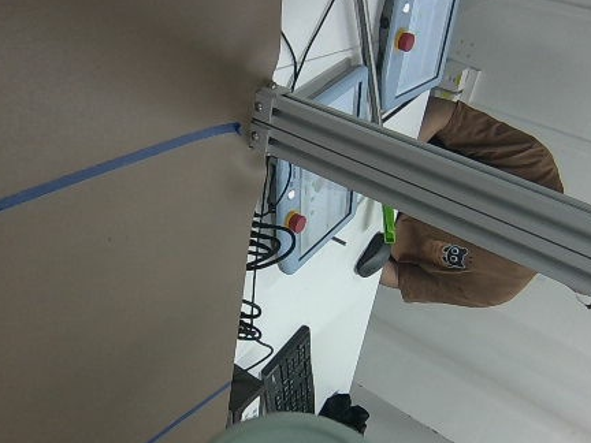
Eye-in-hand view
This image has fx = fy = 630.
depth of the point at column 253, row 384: 1.064 m
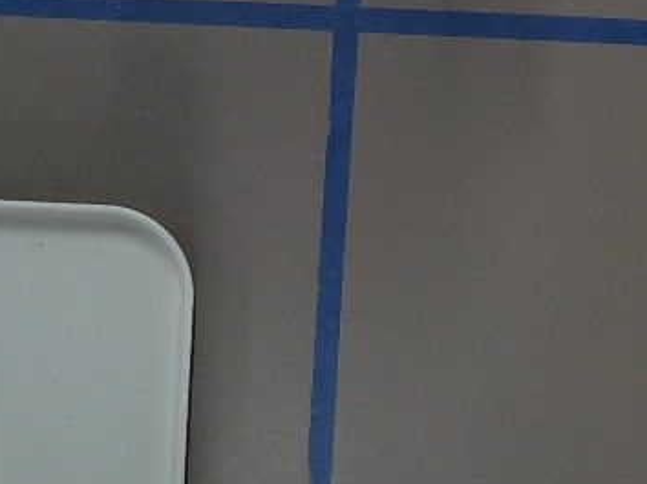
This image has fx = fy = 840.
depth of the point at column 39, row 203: 0.330 m
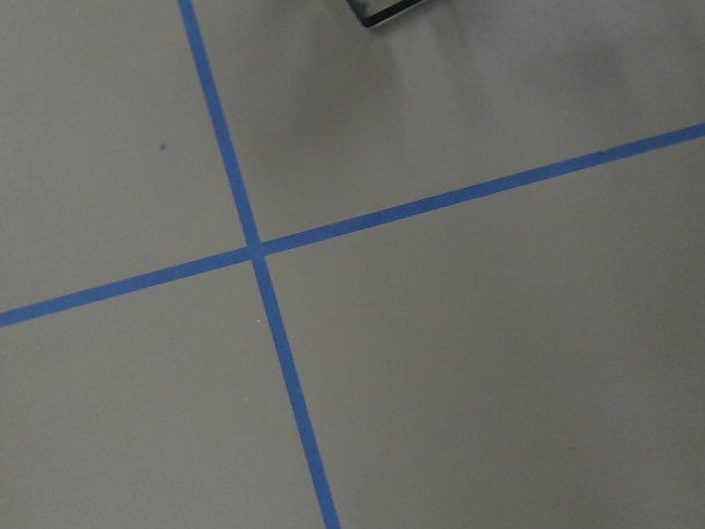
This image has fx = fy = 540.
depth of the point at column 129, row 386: 0.381 m
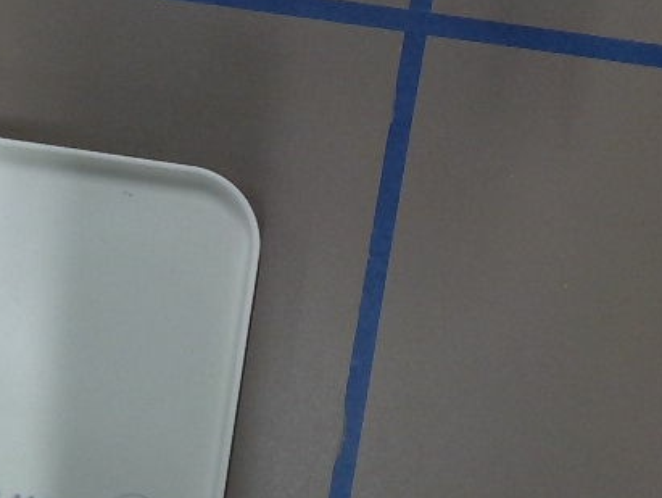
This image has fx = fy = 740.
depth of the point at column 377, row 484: 0.360 m
